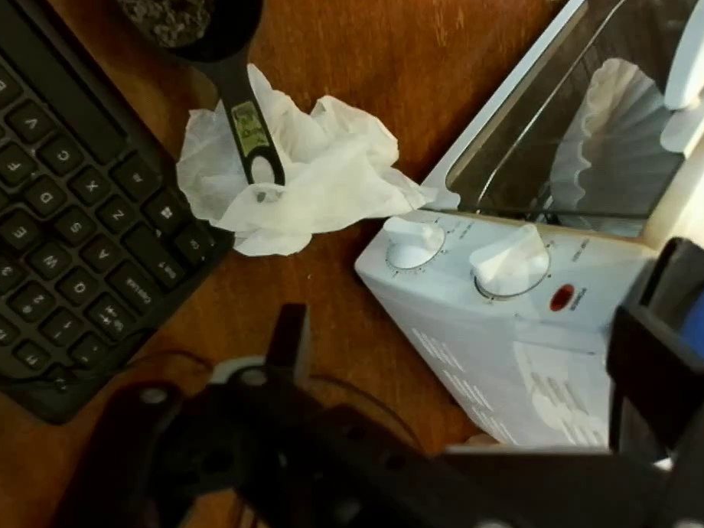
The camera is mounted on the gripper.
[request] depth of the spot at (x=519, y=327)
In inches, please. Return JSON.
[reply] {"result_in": 11.1}
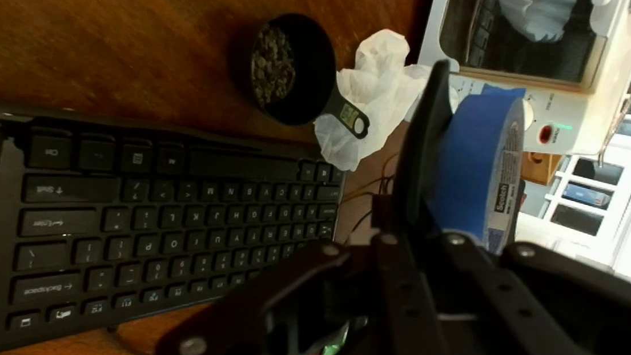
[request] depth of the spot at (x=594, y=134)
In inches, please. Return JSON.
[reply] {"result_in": 16.2}
